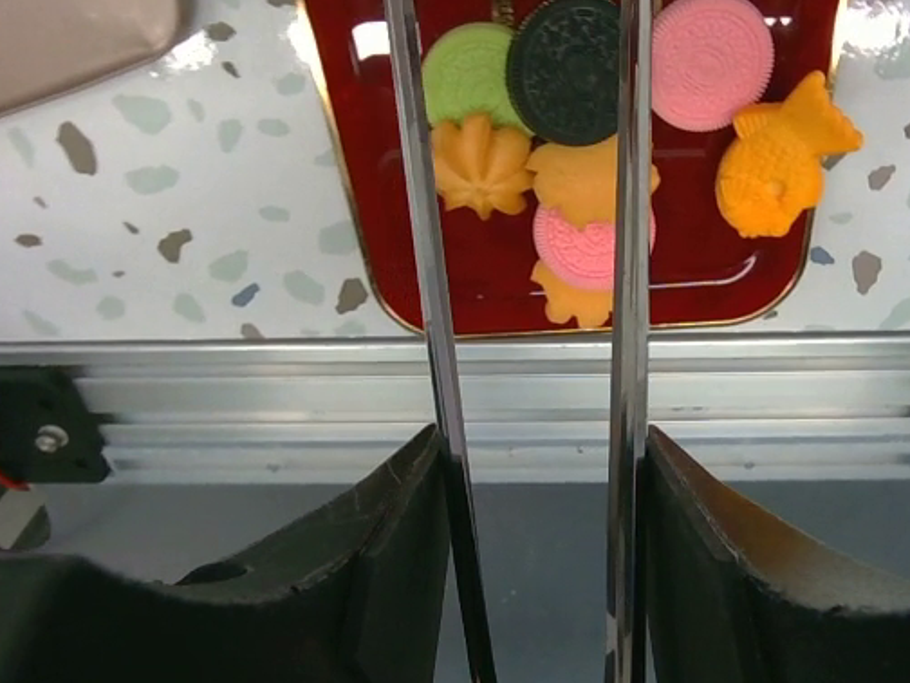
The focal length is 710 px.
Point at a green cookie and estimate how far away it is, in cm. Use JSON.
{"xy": [477, 74], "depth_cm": 23.6}
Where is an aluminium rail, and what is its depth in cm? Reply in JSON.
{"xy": [537, 392], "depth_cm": 33.5}
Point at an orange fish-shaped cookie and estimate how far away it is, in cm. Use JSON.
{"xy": [780, 149], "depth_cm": 23.5}
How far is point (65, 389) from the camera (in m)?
0.33
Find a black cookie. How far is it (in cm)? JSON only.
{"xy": [564, 65], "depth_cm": 22.5}
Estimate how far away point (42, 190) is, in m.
0.28
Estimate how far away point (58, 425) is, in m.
0.34
